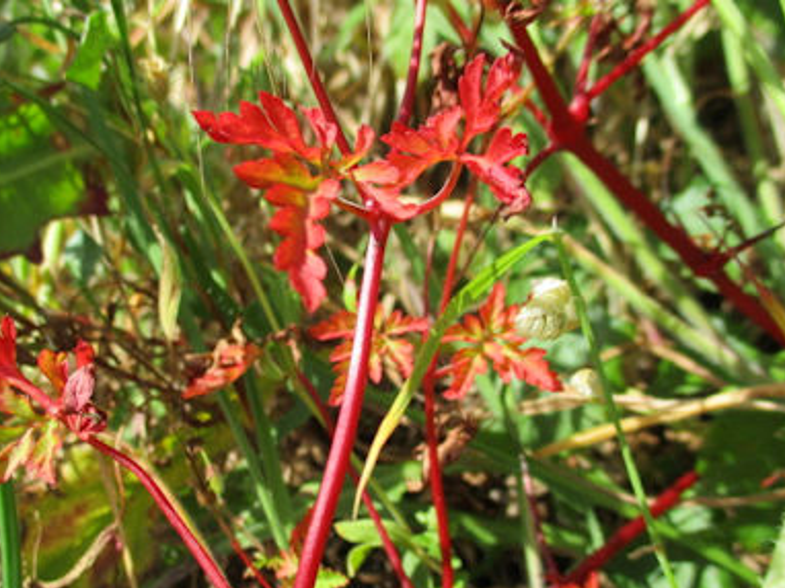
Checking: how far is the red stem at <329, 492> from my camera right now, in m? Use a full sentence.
The camera sees the red stem at <329, 492> at a depth of 0.180 m.
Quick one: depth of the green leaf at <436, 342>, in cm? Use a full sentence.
The camera sees the green leaf at <436, 342> at a depth of 18.9 cm.
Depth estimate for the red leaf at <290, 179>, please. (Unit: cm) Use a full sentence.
The camera sees the red leaf at <290, 179> at a depth of 17.4 cm.
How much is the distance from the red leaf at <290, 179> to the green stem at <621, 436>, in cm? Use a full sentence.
Between the red leaf at <290, 179> and the green stem at <621, 436>, the distance is 7.0 cm.
